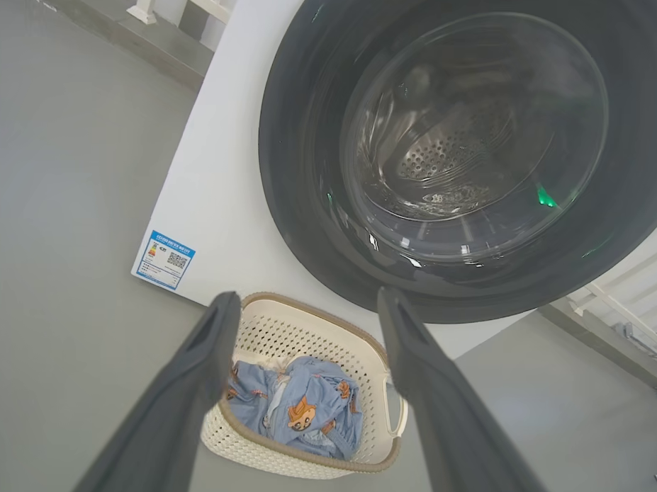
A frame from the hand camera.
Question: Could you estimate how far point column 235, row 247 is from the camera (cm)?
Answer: 50.6 centimeters.

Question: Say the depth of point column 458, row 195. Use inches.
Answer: 19.8 inches.

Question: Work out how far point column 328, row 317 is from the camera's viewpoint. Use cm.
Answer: 59.2 centimeters.

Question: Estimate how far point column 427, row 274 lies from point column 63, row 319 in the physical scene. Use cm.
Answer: 51.6 centimeters.

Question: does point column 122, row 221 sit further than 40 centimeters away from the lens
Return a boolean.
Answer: True

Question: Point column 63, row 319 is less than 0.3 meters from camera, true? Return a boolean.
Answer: False

